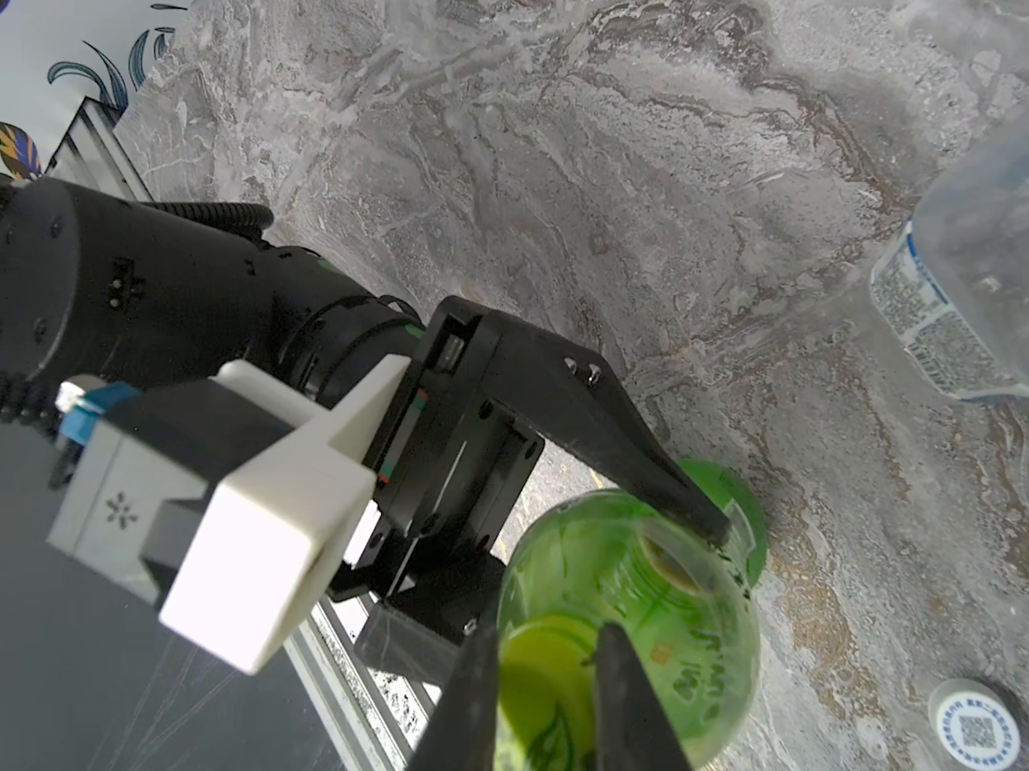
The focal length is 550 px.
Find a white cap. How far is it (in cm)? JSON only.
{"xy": [974, 723], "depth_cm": 23.5}
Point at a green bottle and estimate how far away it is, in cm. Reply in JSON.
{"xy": [605, 562], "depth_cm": 13.0}
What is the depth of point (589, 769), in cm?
8.9
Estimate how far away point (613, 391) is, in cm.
18.2
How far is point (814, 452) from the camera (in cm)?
28.1
